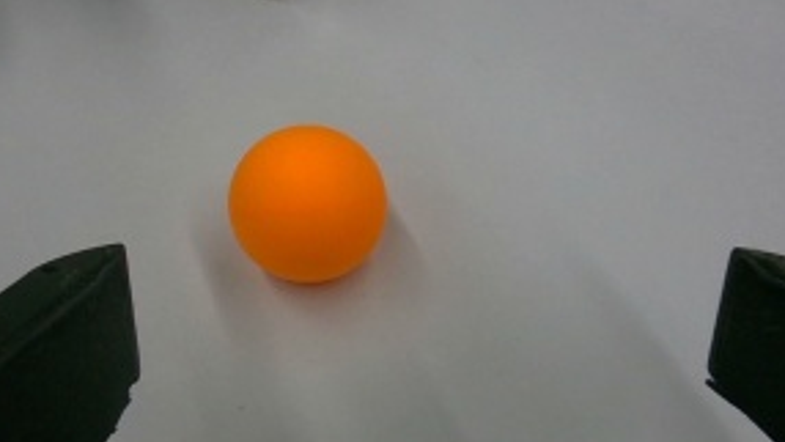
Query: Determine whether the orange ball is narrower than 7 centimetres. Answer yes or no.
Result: yes
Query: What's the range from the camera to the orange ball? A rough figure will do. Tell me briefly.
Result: Around 14 centimetres.
